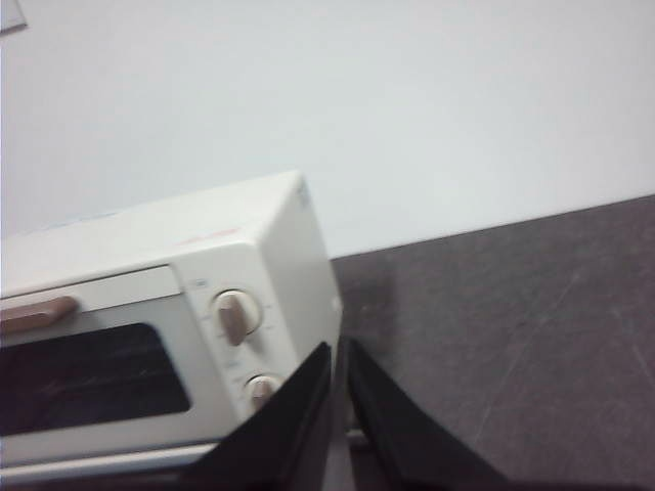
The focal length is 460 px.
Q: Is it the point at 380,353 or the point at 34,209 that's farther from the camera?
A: point at 34,209
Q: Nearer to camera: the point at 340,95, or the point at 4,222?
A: point at 340,95
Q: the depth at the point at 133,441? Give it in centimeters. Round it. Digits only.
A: 39
